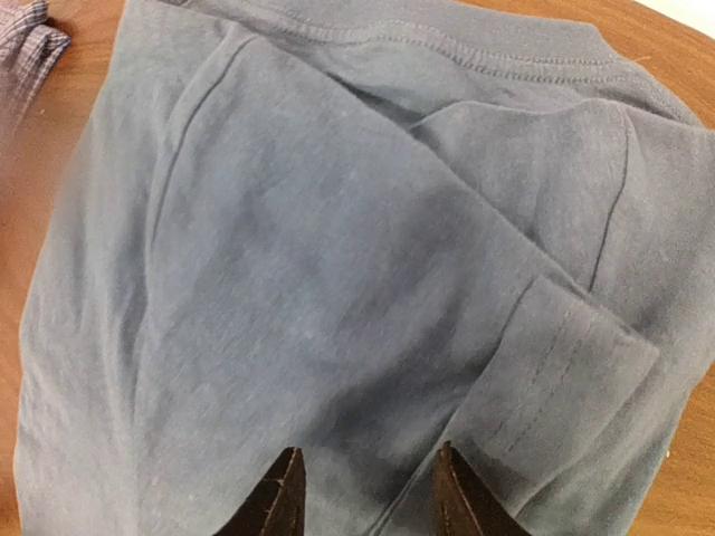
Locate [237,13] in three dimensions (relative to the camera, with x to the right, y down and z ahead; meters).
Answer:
(-0.057, -0.115, 0.140)

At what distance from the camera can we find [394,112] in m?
0.119

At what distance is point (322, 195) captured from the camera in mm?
115

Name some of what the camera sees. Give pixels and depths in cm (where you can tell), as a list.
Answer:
- checked shirt [28, 45]
- t-shirt [335, 225]: 11.2 cm
- folded-in sleeve [570, 369]: 8.7 cm

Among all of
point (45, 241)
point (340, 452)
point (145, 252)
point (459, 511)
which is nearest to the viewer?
point (459, 511)

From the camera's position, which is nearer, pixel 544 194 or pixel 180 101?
pixel 544 194

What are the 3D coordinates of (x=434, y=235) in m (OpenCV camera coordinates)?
(0.020, -0.009, 0.105)

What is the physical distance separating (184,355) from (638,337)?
0.144m

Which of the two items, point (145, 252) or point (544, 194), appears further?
point (145, 252)

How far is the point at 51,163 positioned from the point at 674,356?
290 mm

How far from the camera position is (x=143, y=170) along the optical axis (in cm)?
13.4

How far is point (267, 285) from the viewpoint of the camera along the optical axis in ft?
0.376

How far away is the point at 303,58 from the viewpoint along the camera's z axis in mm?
129

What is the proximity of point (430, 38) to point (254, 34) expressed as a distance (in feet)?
0.222

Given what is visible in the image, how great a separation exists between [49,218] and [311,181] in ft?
0.503

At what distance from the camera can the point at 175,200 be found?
0.124 metres

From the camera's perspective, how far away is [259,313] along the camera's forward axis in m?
0.114

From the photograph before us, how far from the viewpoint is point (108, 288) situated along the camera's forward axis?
0.129 m
